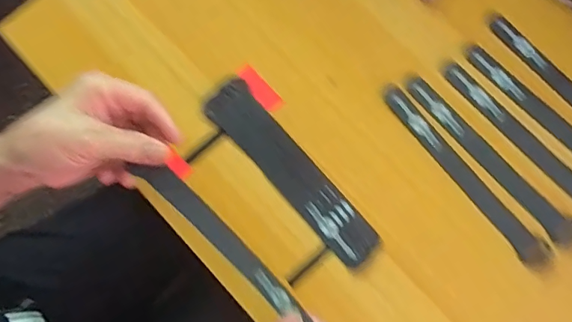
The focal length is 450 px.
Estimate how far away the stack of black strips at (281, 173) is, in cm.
40.5
